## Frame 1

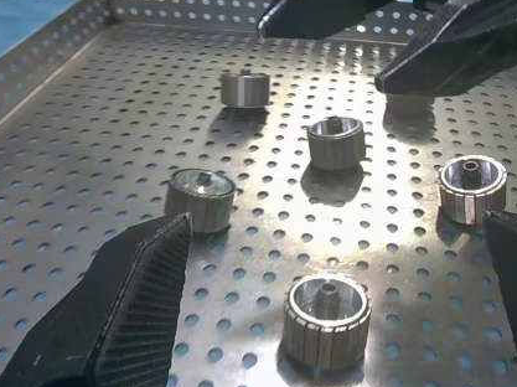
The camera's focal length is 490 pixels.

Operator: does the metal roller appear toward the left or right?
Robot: Right
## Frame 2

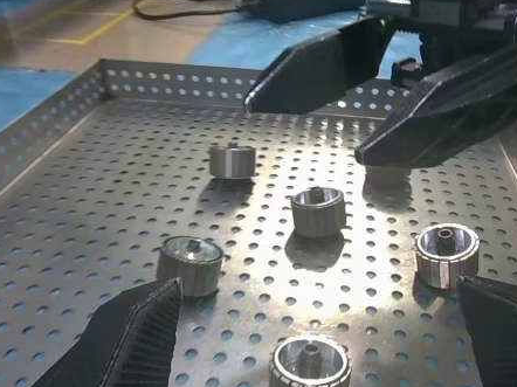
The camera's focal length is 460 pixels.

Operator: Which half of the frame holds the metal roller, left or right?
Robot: Right
